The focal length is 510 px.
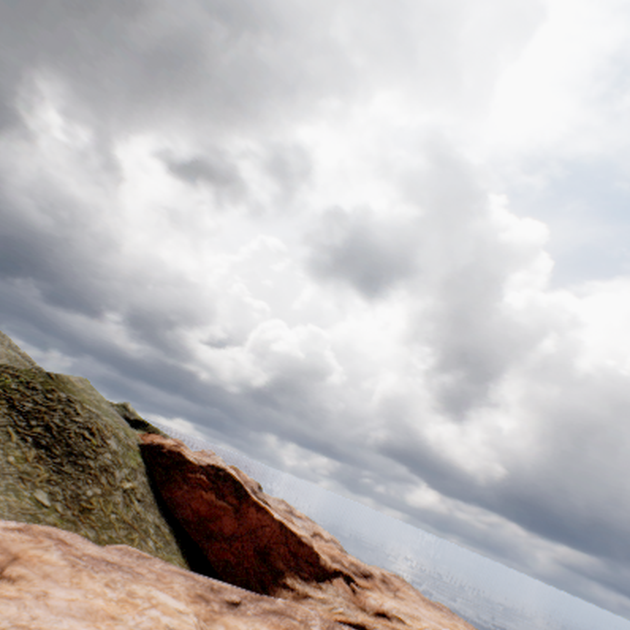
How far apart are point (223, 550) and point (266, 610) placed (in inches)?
552

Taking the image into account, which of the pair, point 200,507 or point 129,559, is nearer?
point 129,559

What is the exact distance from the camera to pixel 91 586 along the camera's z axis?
88.0 feet

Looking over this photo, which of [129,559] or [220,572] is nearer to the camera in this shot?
[129,559]

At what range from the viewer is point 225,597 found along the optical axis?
35.1 meters

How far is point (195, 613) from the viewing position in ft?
101

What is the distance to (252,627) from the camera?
32.7m

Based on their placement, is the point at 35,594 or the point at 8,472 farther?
the point at 8,472

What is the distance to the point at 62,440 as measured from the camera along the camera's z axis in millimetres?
41490

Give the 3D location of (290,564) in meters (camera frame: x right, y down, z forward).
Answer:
(-2.61, 26.17, 51.29)

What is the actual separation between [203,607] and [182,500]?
59.2 feet

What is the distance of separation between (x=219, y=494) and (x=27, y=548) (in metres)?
25.3

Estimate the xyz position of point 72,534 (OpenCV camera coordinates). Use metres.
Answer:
(-16.00, 14.57, 32.39)

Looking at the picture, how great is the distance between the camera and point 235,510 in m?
50.5

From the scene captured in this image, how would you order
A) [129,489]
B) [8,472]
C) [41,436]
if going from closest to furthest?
1. [8,472]
2. [41,436]
3. [129,489]

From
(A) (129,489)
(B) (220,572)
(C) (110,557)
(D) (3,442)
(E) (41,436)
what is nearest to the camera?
(C) (110,557)

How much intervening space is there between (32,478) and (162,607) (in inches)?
615

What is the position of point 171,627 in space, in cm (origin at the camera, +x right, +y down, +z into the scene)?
(-756, 1657, 2573)

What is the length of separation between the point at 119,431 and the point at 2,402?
36.4 ft

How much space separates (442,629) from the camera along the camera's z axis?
51.3 meters

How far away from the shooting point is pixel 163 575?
3277cm

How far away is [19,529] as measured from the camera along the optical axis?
28.4m

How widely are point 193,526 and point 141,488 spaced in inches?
270
